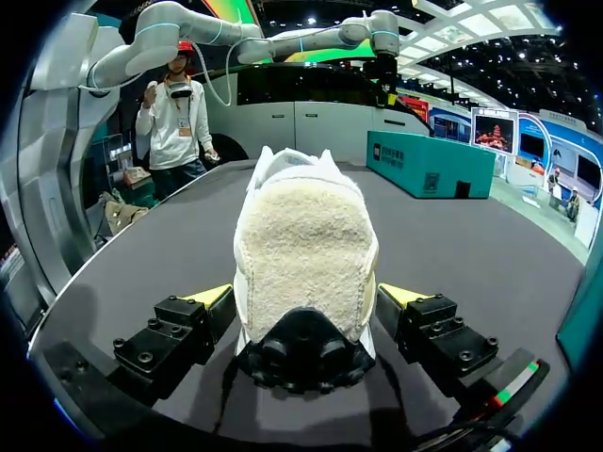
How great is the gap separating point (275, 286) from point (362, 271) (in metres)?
0.029

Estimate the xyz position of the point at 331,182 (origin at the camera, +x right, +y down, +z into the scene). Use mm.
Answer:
(8, -11, 62)

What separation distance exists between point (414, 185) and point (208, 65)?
3695 millimetres

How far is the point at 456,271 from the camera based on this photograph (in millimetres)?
176

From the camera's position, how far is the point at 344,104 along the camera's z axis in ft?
7.473

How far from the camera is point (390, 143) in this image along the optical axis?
1.638 feet

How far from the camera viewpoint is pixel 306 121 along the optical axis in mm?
2335

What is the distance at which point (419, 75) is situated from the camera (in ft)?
13.070

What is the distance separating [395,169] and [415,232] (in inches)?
10.93

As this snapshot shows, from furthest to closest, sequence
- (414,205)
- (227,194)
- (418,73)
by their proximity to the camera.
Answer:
(418,73), (227,194), (414,205)

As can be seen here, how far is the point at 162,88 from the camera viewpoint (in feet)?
2.638

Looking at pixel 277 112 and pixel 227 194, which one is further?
pixel 277 112

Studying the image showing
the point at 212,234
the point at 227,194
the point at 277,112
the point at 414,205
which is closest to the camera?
the point at 212,234

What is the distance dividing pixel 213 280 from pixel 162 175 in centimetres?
119.1

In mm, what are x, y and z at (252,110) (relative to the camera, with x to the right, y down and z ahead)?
(-675, -1360, 2246)

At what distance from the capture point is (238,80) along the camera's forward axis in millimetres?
2145

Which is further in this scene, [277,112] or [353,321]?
[277,112]

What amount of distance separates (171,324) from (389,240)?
0.825 ft

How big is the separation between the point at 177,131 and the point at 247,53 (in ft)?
2.470

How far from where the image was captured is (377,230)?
0.905ft

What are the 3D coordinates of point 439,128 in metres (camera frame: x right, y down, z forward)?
(3.792, -2.499, 4.330)

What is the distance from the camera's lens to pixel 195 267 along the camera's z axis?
20.0 centimetres

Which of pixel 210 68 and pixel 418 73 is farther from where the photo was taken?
pixel 418 73
